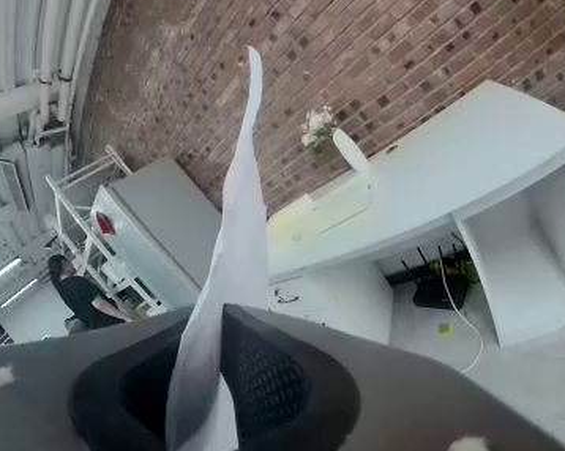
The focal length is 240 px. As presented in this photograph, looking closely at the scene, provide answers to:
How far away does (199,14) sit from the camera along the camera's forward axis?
2.895 feet

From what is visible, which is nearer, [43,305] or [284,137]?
[284,137]

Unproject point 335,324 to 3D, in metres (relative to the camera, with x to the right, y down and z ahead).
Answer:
(0.229, 0.412, 0.998)

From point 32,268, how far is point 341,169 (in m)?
5.74

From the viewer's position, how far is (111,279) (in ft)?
6.01

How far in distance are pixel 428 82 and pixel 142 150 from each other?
1.86 meters

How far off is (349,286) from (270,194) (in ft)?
2.24

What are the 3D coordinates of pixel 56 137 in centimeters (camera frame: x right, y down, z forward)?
(-219.6, -82.9, 157.0)

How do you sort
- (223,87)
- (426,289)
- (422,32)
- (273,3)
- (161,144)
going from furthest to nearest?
(161,144)
(426,289)
(223,87)
(273,3)
(422,32)

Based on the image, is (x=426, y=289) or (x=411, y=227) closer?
(x=411, y=227)

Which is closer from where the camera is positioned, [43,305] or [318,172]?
[318,172]

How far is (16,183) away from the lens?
151.8 centimetres

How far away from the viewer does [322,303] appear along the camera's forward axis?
0.95 m

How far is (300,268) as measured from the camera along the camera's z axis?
78.7 cm

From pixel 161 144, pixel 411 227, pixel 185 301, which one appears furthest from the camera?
pixel 161 144

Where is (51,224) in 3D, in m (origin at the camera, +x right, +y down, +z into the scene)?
(-2.638, 0.073, 1.961)

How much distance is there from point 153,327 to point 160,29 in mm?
1589

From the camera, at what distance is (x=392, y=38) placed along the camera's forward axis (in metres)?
0.77

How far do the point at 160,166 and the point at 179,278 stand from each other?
28.20 inches

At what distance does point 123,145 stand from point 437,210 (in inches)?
83.47

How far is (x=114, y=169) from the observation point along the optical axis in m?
1.70

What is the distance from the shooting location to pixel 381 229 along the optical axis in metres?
0.64

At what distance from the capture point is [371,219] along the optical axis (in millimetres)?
701
